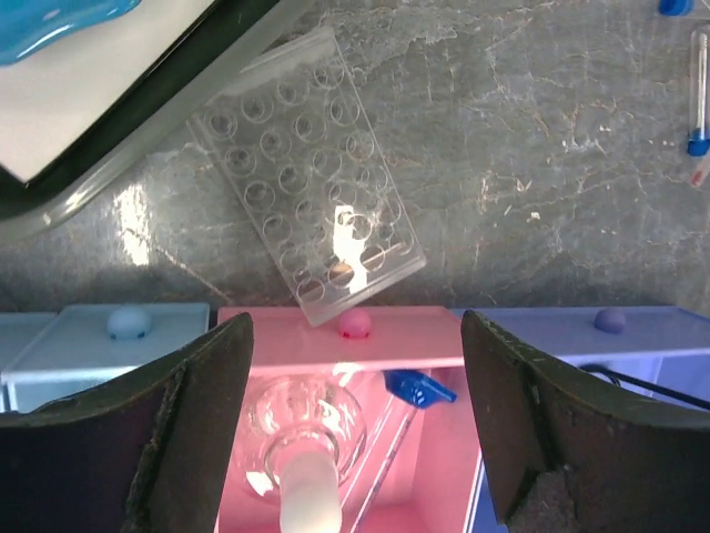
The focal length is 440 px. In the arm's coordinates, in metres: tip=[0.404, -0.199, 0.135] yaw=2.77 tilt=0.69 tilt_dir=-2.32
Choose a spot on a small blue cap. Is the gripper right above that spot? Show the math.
Small blue cap: at (411, 385)
Going straight down, the gripper lands at: (309, 263)
Offset right in the image ≈ 0.055 m
Offset up in the image ≈ -0.075 m
Image right, in the arm's axes = (cos(yaw), sin(yaw)) = (cos(2.77), sin(2.77)) = (-0.932, 0.363)
Image up, in the arm's axes = (-sin(yaw), cos(yaw)) = (-0.363, -0.932)
Move = offset right × image right + offset up × image up = 0.055 × (-0.932, 0.363) + (-0.075) × (-0.363, -0.932) = (-0.024, 0.090) m
New position = tip + move = (0.404, -0.199) + (-0.024, 0.090) = (0.380, -0.109) m
Distance to move = √((-0.024)² + 0.090²) = 0.093 m
Lined up (within 0.02 m)? 0.093 ≥ 0.02, so no
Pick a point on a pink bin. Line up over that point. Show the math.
Pink bin: at (429, 488)
Going straight down, the gripper lands at: (309, 263)
Offset right in the image ≈ 0.083 m
Offset up in the image ≈ -0.174 m
Image right, in the arm's axes = (cos(yaw), sin(yaw)) = (cos(2.77), sin(2.77)) = (-0.932, 0.363)
Image up, in the arm's axes = (-sin(yaw), cos(yaw)) = (-0.363, -0.932)
Move = offset right × image right + offset up × image up = 0.083 × (-0.932, 0.363) + (-0.174) × (-0.363, -0.932) = (-0.014, 0.192) m
New position = tip + move = (0.404, -0.199) + (-0.014, 0.192) = (0.390, -0.007) m
Distance to move = √((-0.014)² + 0.192²) = 0.193 m
Lined up before moving (within 0.02 m)? 0.193 ≥ 0.02, so no
